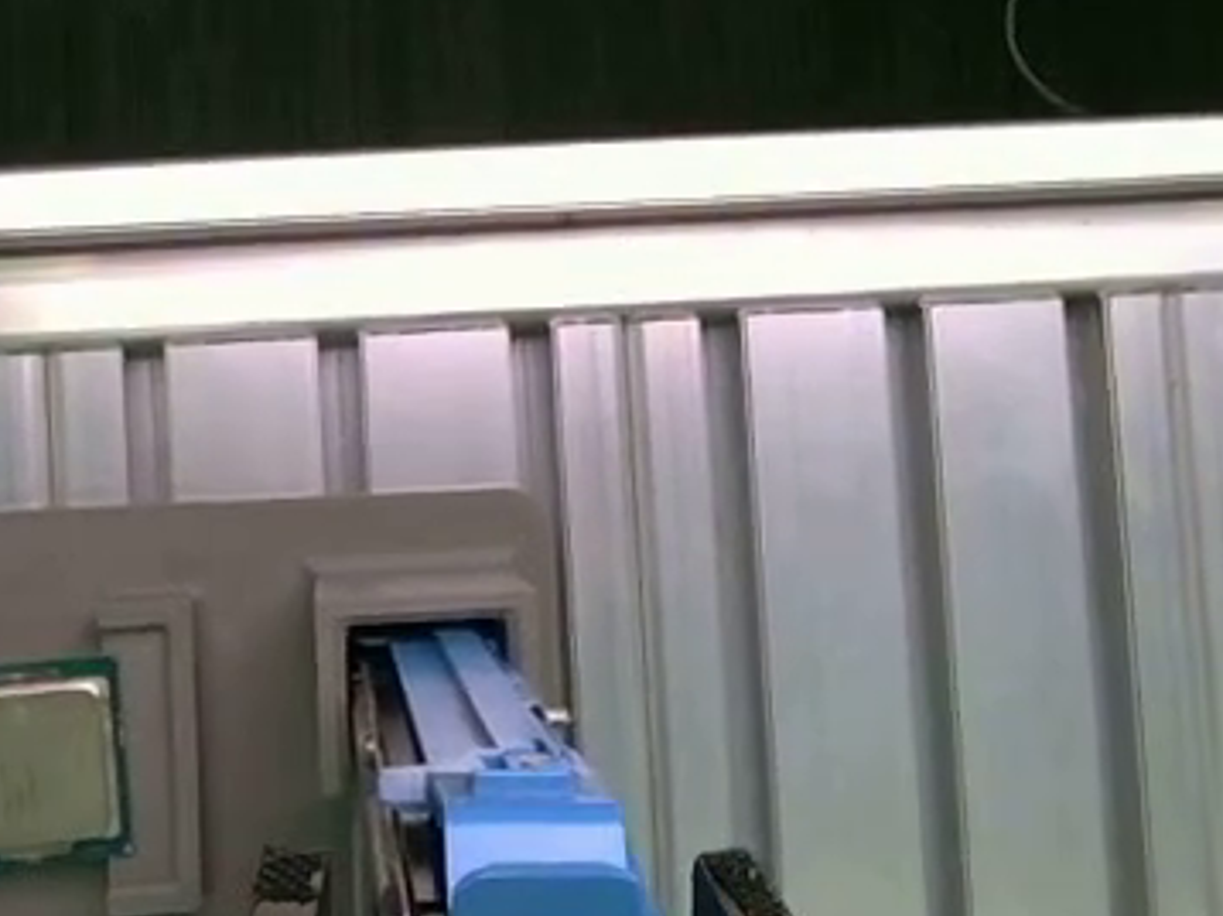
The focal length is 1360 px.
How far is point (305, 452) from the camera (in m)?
0.27
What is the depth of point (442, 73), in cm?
108.7
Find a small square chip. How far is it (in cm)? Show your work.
Position in the image: (22, 736)
Endpoints: (15, 664), (32, 861)
Size in the image = √((32 − 15)² + (861 − 664)²) = 198 px
Physical size ≈ 3.6 cm
Depth = focal length × physical size ÷ size in the image = 1360 × 3.6 ÷ 198 = 24.7 cm
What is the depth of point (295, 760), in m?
0.26
